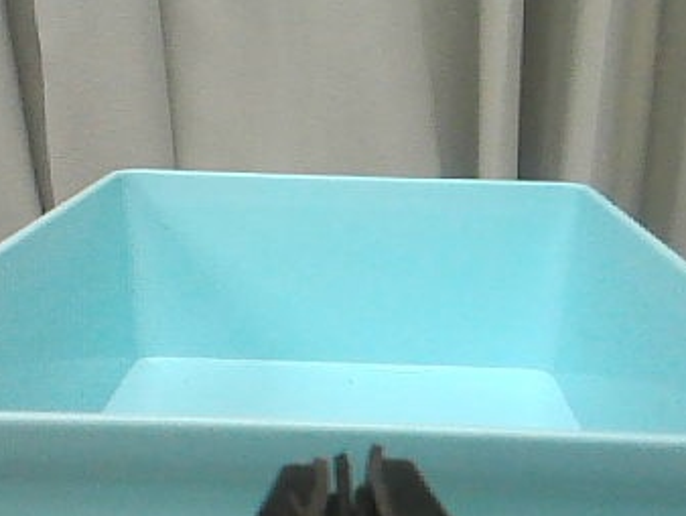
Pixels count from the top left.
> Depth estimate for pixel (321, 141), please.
Looks like 0.681m.
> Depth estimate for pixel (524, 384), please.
Looks like 0.509m.
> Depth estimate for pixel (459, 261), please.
Looks like 0.513m.
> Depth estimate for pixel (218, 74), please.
Looks like 0.677m.
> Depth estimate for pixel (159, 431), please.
Looks like 0.203m.
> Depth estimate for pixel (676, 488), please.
Looks like 0.205m.
